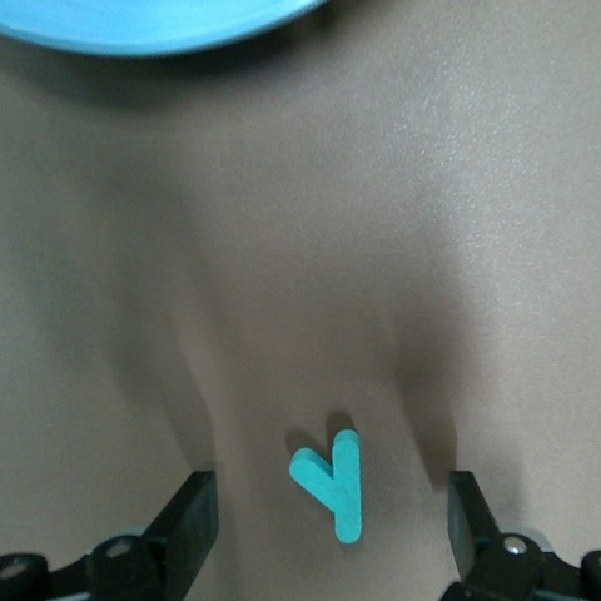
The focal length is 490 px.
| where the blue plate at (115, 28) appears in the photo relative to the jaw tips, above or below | above |
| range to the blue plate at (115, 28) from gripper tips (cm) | 15 |
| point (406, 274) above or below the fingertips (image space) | above |
